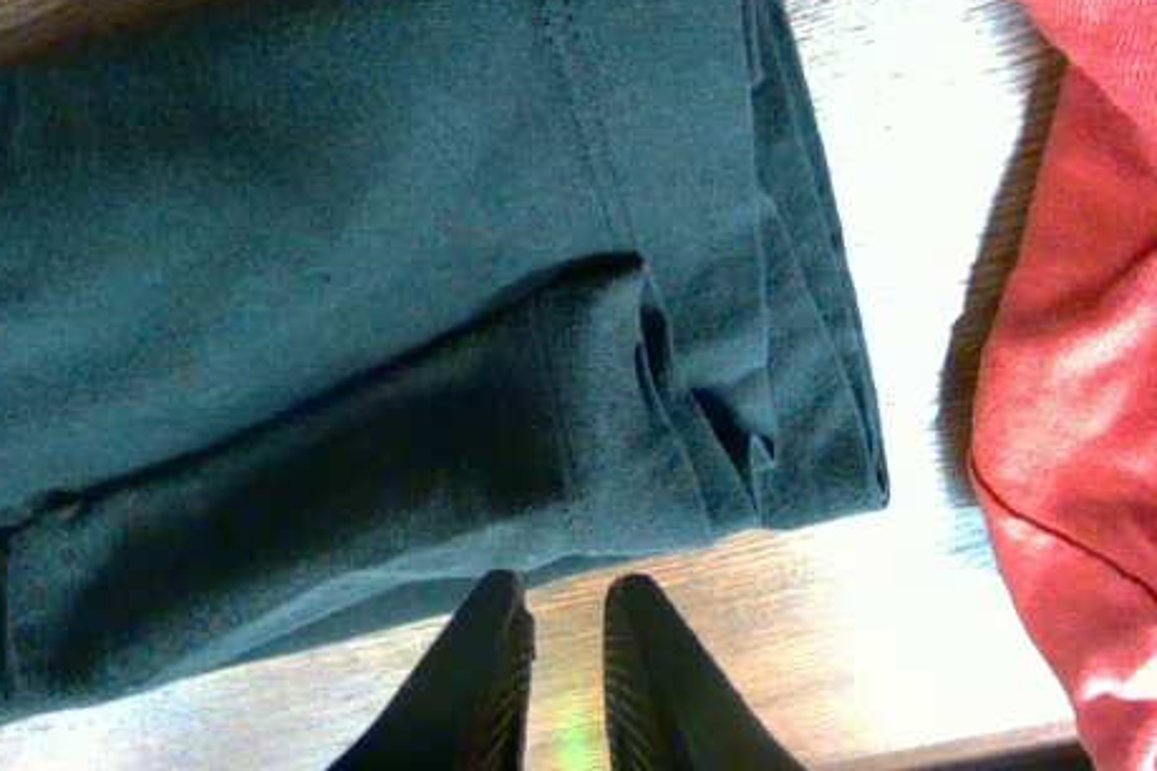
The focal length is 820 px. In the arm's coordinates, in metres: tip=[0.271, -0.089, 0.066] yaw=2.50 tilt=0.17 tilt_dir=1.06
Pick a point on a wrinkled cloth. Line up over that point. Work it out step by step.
Wrinkled cloth: pixel (316, 308)
Spot straight below the gripper: (559, 327)
Offset right in the image ≈ -0.043 m
Offset up in the image ≈ 0.001 m
Image right, in the arm's axes = (cos(yaw), sin(yaw)) = (cos(2.50), sin(2.50)) = (-0.801, 0.598)
Image up, in the arm's axes = (-sin(yaw), cos(yaw)) = (-0.598, -0.801)
Move = offset right × image right + offset up × image up = -0.043 × (-0.801, 0.598) + 0.001 × (-0.598, -0.801) = (0.034, -0.027) m
Target = tip + move = (0.271, -0.089) + (0.034, -0.027) = (0.305, -0.116) m
Distance to move = √(0.034² + (-0.027)²) = 0.043 m
Lined up already (within 0.02 m)? 0.043 ≥ 0.02, so no
